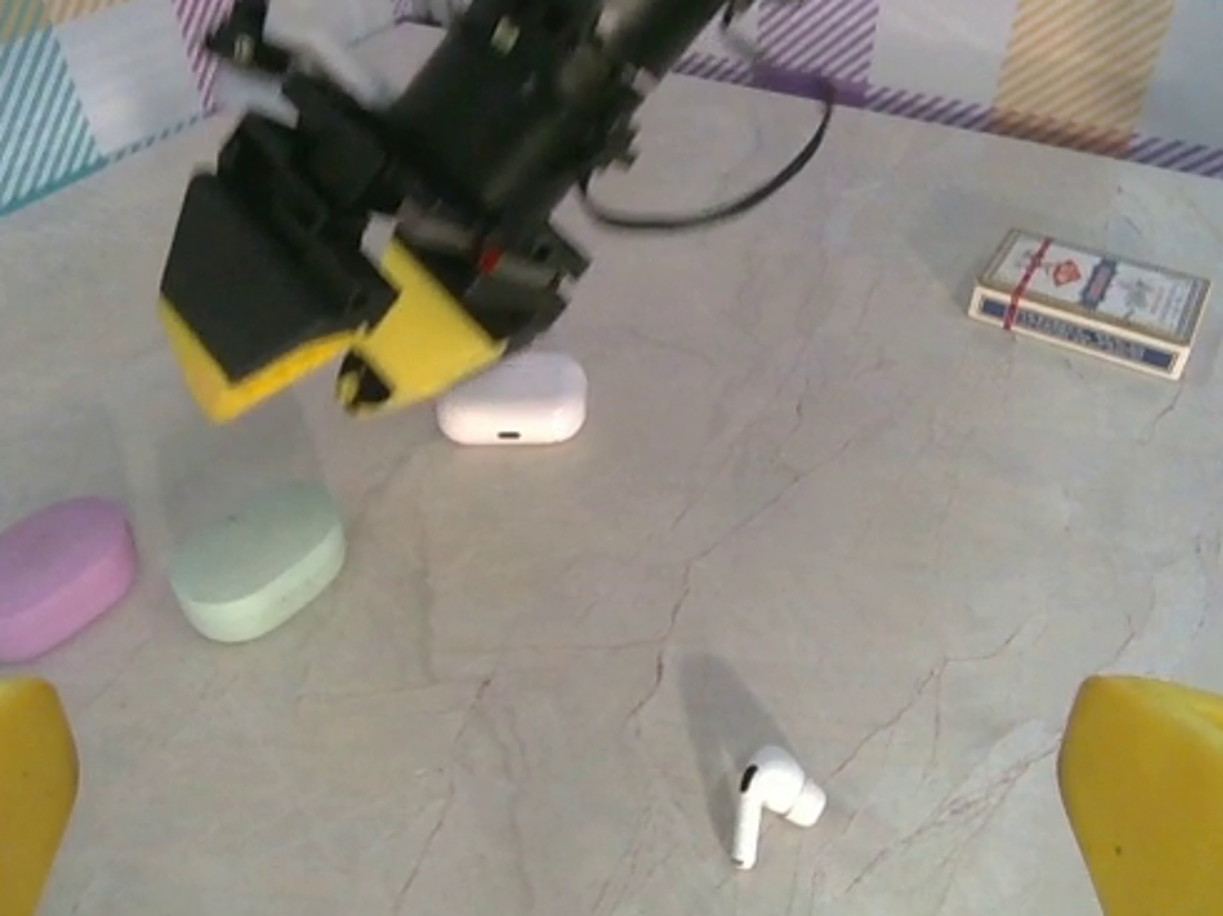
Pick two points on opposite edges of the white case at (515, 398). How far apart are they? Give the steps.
Physical size ≈ 5.6 cm
Edge pixels: (443, 398), (585, 398)
Apparent size = 585 − 443 = 142 px
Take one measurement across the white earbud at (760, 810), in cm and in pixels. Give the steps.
Physical size ≈ 2.5 cm
Edge pixels: (735, 833), (804, 771)
Apparent size = √((804 − 735)² + (833 − 771)²) = 93 px
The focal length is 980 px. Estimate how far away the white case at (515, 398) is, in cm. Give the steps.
Depth = focal length × physical size / apparent size = 980 × 5.6 / 142 = 38.6 cm
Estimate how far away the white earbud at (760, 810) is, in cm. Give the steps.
Depth = focal length × physical size / apparent size = 980 × 2.5 / 93 = 26.3 cm
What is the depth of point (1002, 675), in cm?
29.9
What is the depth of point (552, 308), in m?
0.33
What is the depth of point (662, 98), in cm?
66.2
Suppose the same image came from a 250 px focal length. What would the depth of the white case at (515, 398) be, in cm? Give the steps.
Depth = focal length × physical size / apparent size = 250 × 5.6 / 142 = 9.9 cm
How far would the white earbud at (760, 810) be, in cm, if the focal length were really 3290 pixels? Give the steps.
Depth = focal length × physical size / apparent size = 3290 × 2.5 / 93 = 88.4 cm
